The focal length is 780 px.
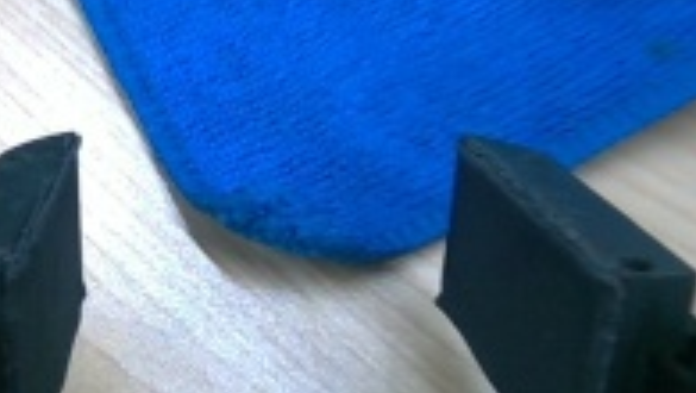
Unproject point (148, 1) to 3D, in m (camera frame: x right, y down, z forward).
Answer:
(-0.039, -0.038, 0.145)

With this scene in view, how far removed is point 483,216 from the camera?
0.303 ft

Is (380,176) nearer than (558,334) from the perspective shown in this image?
No

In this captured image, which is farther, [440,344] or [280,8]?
[280,8]

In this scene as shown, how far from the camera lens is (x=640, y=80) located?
0.145 metres

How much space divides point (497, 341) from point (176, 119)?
68 millimetres

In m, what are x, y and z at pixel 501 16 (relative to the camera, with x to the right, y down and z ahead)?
(0.027, -0.033, 0.149)

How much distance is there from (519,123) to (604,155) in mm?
19

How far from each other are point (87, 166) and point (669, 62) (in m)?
0.103

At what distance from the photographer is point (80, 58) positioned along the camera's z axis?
140mm

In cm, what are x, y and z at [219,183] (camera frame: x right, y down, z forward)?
(-2.1, -0.2, 12.8)

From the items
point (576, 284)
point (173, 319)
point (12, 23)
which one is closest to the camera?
point (576, 284)

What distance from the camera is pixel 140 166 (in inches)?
5.14

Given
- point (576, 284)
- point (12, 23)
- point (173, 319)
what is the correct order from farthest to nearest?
point (12, 23) > point (173, 319) > point (576, 284)

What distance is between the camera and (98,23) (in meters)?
0.141

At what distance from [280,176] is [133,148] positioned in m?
0.026

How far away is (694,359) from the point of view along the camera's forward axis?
0.075m

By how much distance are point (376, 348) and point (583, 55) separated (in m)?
0.066

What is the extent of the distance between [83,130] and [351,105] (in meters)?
0.048

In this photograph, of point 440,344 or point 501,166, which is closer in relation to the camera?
point 501,166

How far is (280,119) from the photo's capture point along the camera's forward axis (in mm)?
135

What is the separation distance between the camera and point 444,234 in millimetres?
130

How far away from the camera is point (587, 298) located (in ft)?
0.247
